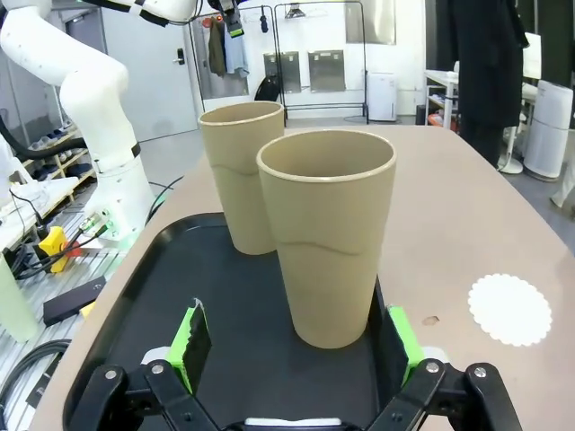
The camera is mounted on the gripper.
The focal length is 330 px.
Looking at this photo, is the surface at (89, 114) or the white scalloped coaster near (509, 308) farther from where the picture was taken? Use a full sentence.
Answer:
Depth comparison of the surface at (89, 114) and the white scalloped coaster near (509, 308): the farther is the surface at (89, 114).
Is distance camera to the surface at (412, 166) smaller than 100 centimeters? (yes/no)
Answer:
Yes
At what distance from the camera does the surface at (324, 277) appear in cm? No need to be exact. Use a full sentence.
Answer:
Looking through the camera, the surface at (324, 277) is about 21 centimeters away.
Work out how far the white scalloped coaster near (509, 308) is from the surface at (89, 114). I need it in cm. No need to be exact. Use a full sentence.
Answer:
Between the white scalloped coaster near (509, 308) and the surface at (89, 114), the distance is 70 centimeters.
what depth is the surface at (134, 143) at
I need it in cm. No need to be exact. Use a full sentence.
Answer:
The surface at (134, 143) has a depth from the camera of 63 centimeters.
